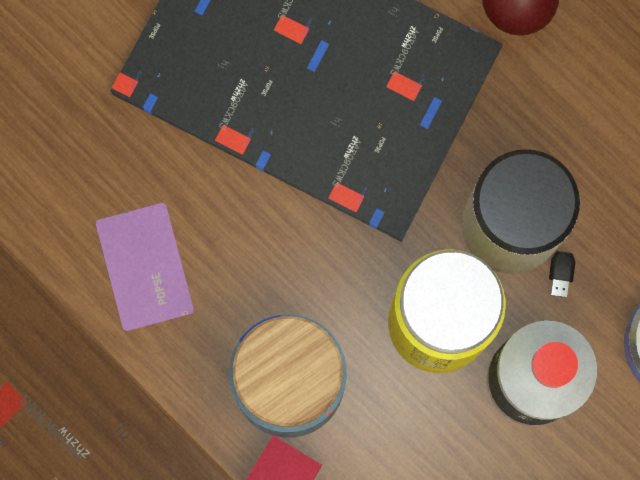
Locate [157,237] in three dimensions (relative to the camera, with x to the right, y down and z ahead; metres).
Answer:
(-0.121, -0.002, 1.486)

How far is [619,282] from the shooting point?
4.869ft

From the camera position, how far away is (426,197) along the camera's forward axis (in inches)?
58.76

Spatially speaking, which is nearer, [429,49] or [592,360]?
[592,360]

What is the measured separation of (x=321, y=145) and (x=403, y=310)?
198mm

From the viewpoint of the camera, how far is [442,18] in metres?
1.50

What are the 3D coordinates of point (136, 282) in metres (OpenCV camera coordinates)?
(-0.136, 0.031, 1.481)

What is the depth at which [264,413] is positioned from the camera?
136.5 cm

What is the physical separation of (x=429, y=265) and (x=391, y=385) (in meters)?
0.16

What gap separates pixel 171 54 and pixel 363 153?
0.16 m

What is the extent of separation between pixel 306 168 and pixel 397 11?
0.453 ft

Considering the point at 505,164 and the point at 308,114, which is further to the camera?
the point at 308,114

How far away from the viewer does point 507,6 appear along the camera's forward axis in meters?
1.46

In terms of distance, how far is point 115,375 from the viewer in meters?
2.33

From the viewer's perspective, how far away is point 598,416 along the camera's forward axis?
1470mm

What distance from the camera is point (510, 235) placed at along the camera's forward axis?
1.38 metres
